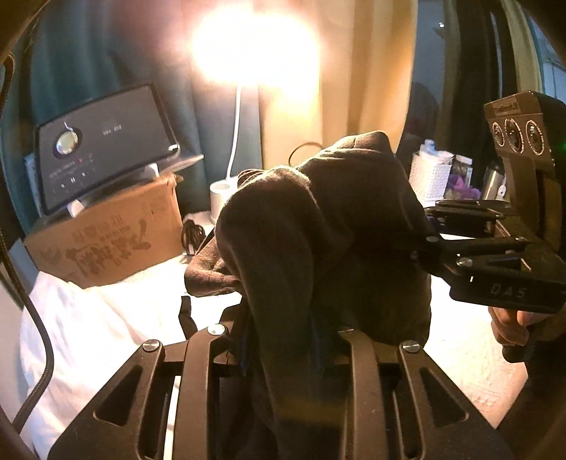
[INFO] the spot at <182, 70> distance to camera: 256 millimetres
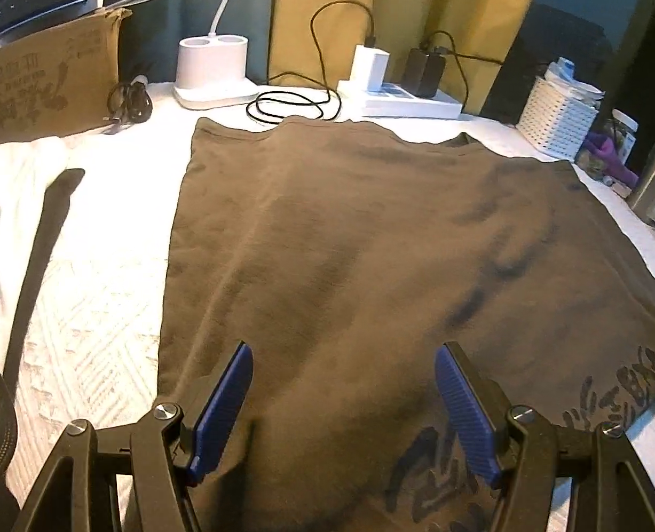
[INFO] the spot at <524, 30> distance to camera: 333 millimetres
